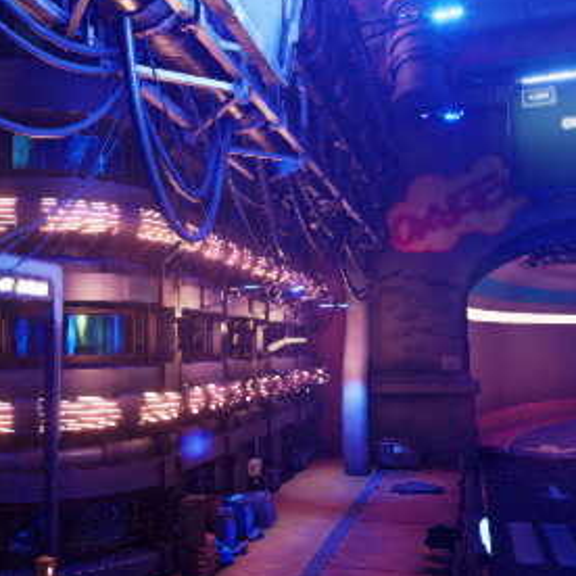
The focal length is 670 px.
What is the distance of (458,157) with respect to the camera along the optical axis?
1361 inches

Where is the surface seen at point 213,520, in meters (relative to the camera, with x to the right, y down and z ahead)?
(-2.02, 6.17, 17.61)

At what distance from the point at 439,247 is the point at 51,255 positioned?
2272 centimetres

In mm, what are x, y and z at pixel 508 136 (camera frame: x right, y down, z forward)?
(10632, -7388, 33332)

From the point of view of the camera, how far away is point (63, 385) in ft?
51.2

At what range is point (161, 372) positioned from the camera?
17346mm

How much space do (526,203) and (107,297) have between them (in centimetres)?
2404

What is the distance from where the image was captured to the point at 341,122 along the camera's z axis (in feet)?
73.2

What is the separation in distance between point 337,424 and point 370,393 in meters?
4.04

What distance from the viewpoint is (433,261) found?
34.5 m

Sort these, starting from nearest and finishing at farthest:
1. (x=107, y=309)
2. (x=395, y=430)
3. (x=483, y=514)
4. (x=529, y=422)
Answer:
(x=107, y=309) < (x=483, y=514) < (x=395, y=430) < (x=529, y=422)

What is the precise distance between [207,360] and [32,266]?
39.6 feet

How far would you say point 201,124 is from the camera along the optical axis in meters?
13.9

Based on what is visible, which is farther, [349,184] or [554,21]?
[554,21]

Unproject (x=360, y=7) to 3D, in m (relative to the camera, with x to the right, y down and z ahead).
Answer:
(4.01, -16.14, 38.68)

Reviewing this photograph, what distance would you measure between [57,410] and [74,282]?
554cm

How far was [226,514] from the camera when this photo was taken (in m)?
19.2

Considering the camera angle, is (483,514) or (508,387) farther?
(508,387)

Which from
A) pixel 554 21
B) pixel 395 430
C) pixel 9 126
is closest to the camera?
pixel 9 126

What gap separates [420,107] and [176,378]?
2061 centimetres

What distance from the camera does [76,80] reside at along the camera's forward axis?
16.4 m

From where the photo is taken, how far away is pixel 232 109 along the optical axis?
46.8 feet
